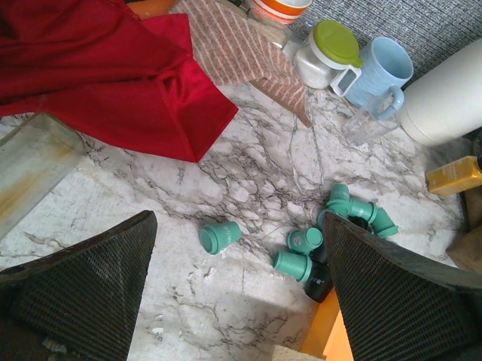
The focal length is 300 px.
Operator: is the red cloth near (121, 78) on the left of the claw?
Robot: Yes.
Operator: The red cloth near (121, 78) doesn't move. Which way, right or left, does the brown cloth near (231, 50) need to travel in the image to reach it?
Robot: Left.
